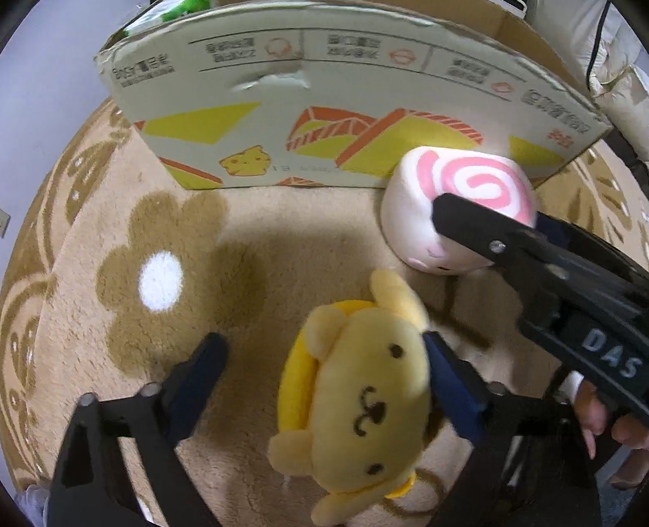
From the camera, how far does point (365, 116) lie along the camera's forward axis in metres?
0.09

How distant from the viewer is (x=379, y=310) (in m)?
0.10

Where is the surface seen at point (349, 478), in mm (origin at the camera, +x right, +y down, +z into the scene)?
(9, 76, 68)

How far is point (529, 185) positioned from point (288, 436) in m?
0.17

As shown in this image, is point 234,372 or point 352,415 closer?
point 352,415

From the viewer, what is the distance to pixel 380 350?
0.285ft

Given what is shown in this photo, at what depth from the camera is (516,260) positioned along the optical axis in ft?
0.23

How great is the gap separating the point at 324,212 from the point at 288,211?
0.02m

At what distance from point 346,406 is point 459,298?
0.10 meters

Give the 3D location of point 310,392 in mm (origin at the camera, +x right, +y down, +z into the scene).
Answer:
(-5, 50, 92)

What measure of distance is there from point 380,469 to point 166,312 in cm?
12.9

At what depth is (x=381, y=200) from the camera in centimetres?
15.2

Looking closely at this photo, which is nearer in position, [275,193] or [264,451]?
[264,451]

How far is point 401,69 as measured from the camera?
66 millimetres

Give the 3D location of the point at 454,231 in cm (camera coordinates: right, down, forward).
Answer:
(5.1, -1.3, 9.2)

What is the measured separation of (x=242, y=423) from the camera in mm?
108

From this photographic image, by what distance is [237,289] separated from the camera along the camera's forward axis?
13.0 centimetres

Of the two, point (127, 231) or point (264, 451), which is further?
point (127, 231)

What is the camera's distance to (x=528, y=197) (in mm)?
102

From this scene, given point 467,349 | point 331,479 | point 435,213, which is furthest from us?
point 467,349

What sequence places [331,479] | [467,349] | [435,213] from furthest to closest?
[467,349]
[435,213]
[331,479]

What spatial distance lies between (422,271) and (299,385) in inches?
3.63
